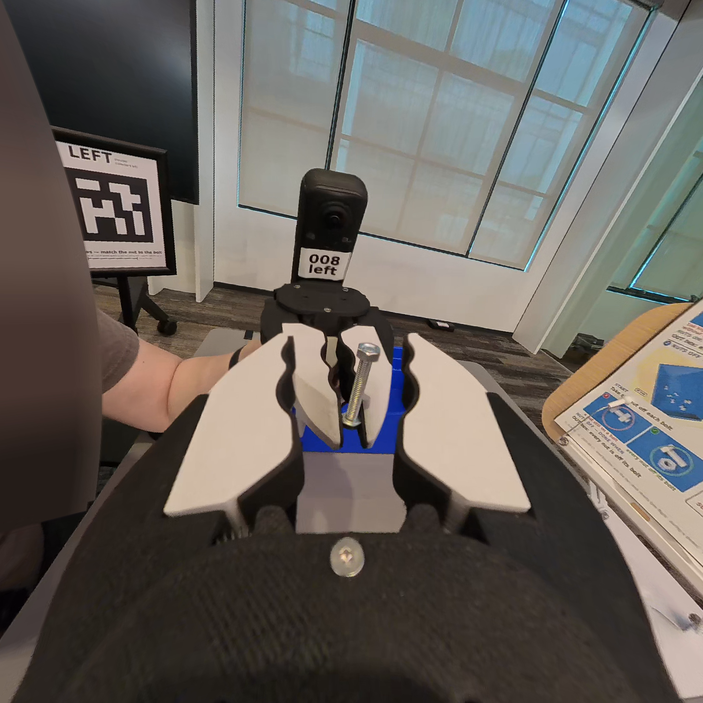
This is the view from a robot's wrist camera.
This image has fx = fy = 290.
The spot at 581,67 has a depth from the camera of 7.9 ft.
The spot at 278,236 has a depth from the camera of 8.9 ft.
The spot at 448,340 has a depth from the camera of 9.9 ft.
